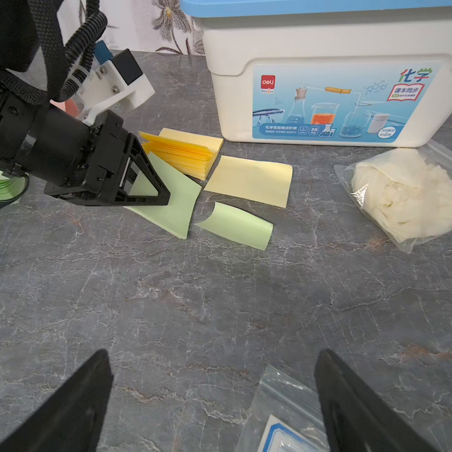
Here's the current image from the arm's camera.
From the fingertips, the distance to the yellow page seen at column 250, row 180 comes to twenty-seven centimetres.
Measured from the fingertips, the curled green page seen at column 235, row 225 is twenty-one centimetres away.
